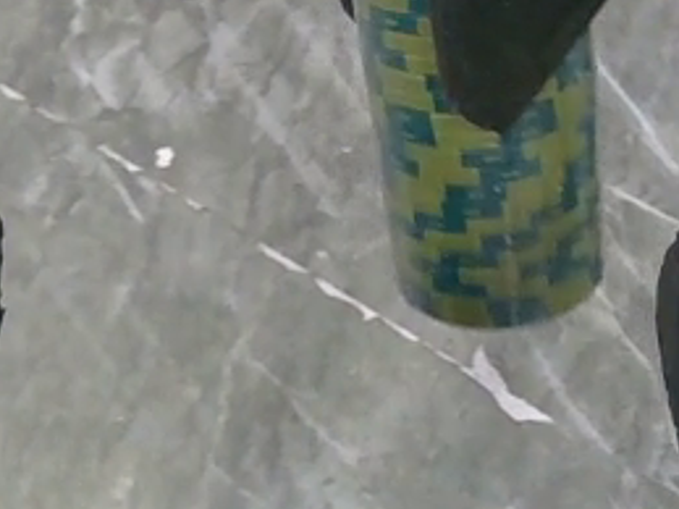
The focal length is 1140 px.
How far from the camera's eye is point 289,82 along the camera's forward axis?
0.386 meters

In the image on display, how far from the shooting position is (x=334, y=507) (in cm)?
35.9

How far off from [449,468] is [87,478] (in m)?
0.111

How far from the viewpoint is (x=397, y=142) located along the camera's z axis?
0.187 m

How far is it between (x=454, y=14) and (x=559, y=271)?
0.190 ft

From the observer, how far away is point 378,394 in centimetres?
36.7

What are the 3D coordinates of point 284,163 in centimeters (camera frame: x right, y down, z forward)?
(-1.8, -3.1, 38.0)

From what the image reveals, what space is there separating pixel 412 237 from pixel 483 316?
0.019 meters

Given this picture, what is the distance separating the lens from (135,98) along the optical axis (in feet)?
1.254

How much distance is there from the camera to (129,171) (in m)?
0.376

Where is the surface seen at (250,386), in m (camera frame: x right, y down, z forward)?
(-0.028, 0.040, 0.365)

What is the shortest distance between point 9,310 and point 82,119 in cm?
6.7

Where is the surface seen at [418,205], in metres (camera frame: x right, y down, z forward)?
(0.014, -0.009, 0.192)

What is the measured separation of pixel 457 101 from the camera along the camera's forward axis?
0.548ft

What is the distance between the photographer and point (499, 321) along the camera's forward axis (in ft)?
0.657

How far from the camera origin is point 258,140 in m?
0.381
